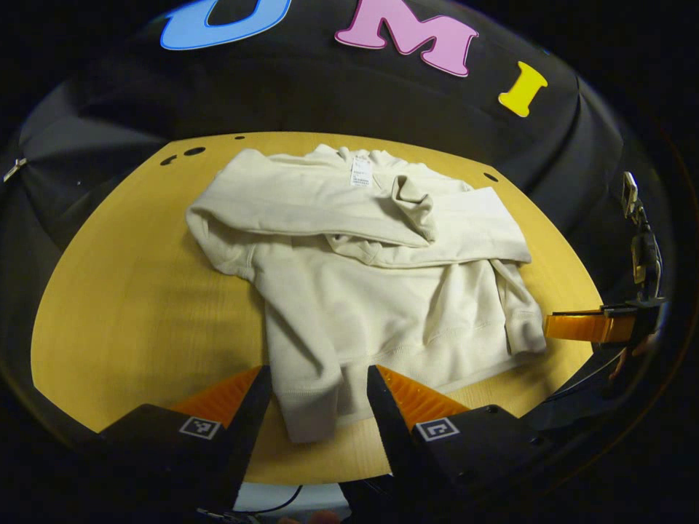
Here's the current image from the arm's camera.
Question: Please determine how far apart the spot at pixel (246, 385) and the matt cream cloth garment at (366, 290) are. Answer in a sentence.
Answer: In the real scene, the spot at pixel (246, 385) and the matt cream cloth garment at (366, 290) are separated by 5.8 inches, point to point.

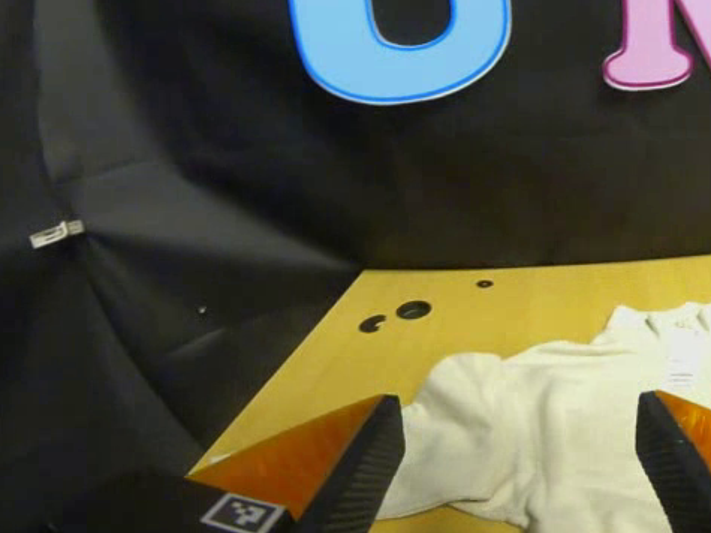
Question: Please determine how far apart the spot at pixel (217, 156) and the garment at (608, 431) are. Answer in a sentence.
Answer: In the real scene, the spot at pixel (217, 156) and the garment at (608, 431) are separated by 27.3 inches, point to point.

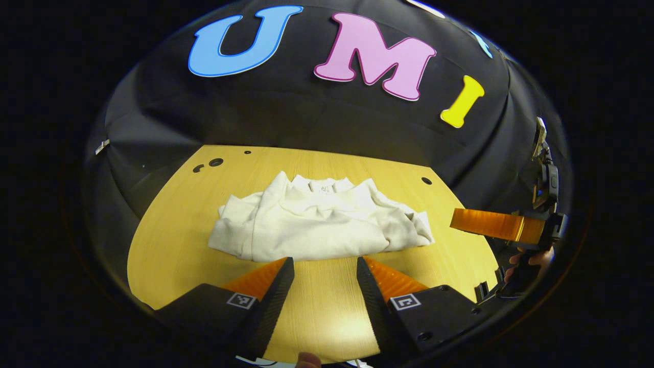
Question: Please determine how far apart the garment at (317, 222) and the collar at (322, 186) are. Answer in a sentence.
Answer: In the real scene, the garment at (317, 222) and the collar at (322, 186) are separated by 5.3 inches, point to point.

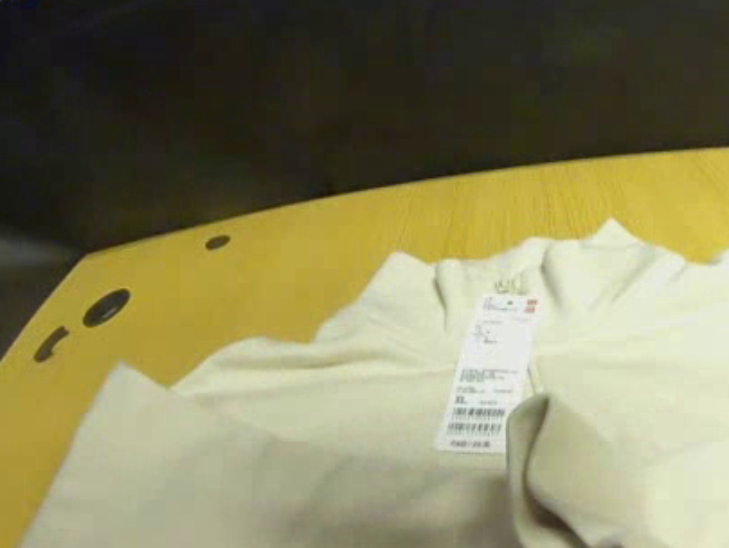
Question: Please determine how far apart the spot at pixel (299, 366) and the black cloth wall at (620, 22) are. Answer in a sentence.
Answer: In the real scene, the spot at pixel (299, 366) and the black cloth wall at (620, 22) are separated by 13.6 inches, point to point.

